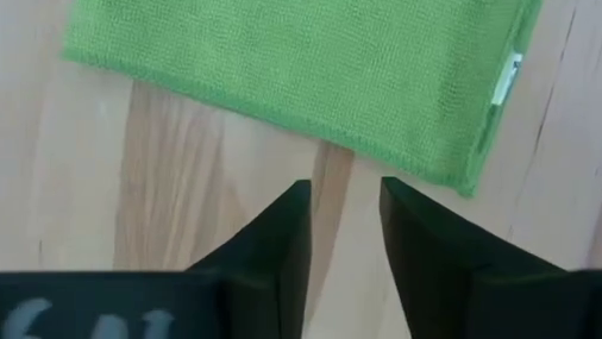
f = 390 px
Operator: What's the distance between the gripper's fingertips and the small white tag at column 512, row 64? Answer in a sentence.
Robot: The distance from the fingertips to the small white tag at column 512, row 64 is 102 millimeters.
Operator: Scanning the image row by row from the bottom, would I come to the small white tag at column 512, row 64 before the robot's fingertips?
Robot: No.
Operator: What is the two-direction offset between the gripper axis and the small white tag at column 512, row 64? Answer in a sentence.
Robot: To line the gripper up with the small white tag at column 512, row 64 in its own frame, it should move 75 millimeters to the right and 26 millimeters up.
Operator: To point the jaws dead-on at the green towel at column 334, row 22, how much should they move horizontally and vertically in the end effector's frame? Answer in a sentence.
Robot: In the gripper frame, pointing the fingers straight at the green towel at column 334, row 22 calls for a shift of 1 millimeter to the right and 42 millimeters up.
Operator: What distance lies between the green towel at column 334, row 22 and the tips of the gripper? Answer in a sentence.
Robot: The straight-line distance between the gripper tips and the green towel at column 334, row 22 is 88 millimeters.
